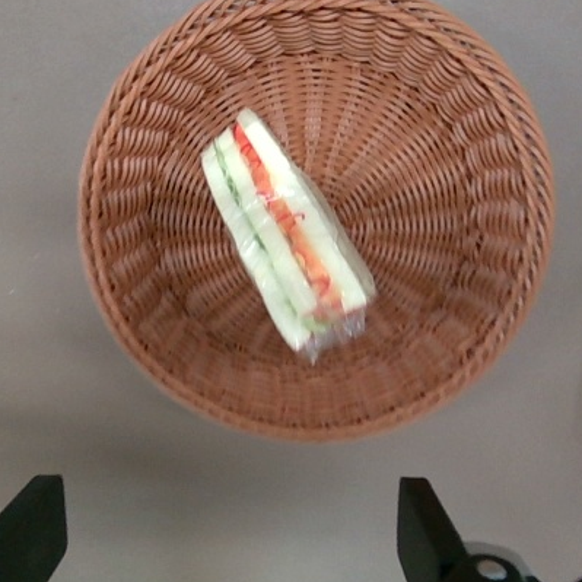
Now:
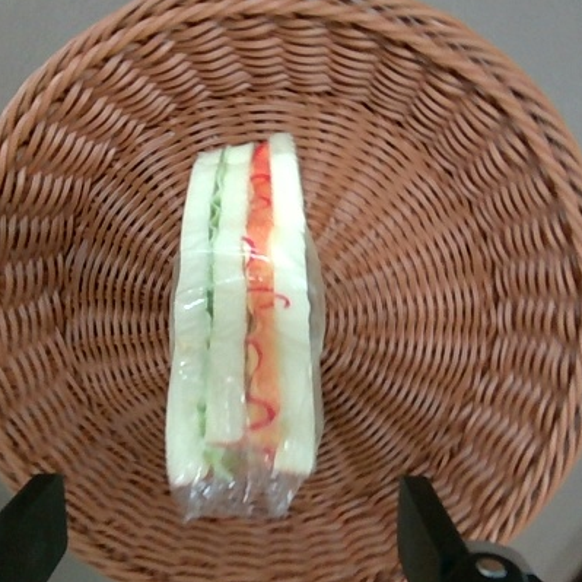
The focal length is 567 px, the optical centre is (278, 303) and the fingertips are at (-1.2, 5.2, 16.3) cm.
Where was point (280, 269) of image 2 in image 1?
[288, 198]
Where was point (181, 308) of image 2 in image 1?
[245, 255]
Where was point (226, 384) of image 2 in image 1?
[293, 281]
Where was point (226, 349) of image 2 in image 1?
[282, 262]
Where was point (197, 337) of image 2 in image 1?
[263, 265]
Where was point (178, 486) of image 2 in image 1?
[299, 349]
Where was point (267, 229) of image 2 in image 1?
[267, 178]
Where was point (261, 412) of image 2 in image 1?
[320, 285]
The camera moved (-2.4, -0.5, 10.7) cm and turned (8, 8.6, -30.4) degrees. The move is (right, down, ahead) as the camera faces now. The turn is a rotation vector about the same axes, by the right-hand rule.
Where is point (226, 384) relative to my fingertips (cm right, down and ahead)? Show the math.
Same point in image 1: (293, 281)
Lens distortion: small
Without the rotation = (293, 281) rotated by (-8, -8.6, 30.4) degrees = (200, 345)
Shift in y = 345 − 384 = -39 px
Pixels from centre = 345 − 303 = 42 px
Depth = (focal length × move down − pixels from centre × move ahead) / shift = (567 × (-0.5) − 42 × 10.7) / (-39) = (-283.5 − 449.4) / (-39) = -732.9 / (-39) = 18.8 cm
Right of the camera = (x − centre x) × depth / focal length = (226 − 278) × 18.8 / 567 = -1.7 cm
Down from the camera = (y − centre y) × depth / focal length = (384 − 303) × 18.8 / 567 = 2.7 cm
Offset = (right, down, depth) − fingertips = (-1.7, 2.7, 18.8) − (-1.2, 5.2, 16.3) = (-0.5, -2.5, 2.5) cm
Would the fingertips close on that exact spot? no
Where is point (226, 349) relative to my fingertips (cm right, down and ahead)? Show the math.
Same point in image 1: (282, 262)
Lens distortion: small, but the point shifts too little to triangulate reliably
Depth ≈ 19.5 cm
Right of the camera = (x − centre x) × depth / focal length = (226 − 278) × 19.5 / 567 = -1.8 cm
Down from the camera = (y − centre y) × depth / focal length = (349 − 303) × 19.5 / 567 = 1.6 cm
Offset = (right, down, depth) − fingertips = (-1.8, 1.6, 19.5) − (-1.2, 5.2, 16.3) = (-0.6, -3.6, 3.2) cm
Would the fingertips close on that exact spot? no
